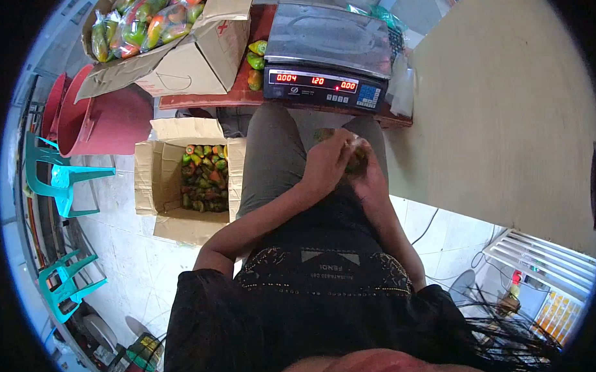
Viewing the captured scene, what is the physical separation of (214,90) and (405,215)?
1.098m

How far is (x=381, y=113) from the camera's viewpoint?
0.552 metres

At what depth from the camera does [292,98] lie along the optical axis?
1.675 ft

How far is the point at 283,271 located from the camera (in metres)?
0.226

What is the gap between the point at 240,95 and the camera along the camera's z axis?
52.5 centimetres

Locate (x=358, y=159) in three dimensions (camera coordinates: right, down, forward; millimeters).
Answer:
(128, -57, 404)

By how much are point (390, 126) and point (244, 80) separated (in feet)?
1.774

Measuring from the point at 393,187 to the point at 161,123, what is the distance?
886 mm

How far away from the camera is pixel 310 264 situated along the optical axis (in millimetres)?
237

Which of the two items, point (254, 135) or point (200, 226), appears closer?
point (254, 135)

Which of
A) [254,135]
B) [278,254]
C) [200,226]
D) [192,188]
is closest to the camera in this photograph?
[278,254]

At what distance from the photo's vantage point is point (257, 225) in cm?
33.4

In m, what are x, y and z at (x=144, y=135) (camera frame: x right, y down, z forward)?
(-0.919, -0.299, 0.894)

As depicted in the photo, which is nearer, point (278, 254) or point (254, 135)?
point (278, 254)

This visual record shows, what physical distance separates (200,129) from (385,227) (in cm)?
60.5

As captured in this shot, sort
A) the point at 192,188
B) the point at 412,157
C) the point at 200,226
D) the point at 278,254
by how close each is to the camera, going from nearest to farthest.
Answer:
1. the point at 278,254
2. the point at 412,157
3. the point at 200,226
4. the point at 192,188

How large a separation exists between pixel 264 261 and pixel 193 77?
1.464 feet

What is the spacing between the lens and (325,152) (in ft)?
1.102

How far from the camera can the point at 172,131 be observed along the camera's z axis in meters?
0.588

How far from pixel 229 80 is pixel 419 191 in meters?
0.647

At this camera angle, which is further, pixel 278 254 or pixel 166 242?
pixel 166 242

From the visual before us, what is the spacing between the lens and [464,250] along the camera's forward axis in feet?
3.463

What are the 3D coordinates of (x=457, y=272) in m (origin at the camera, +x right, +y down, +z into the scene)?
(1.252, 0.688, 1.077)
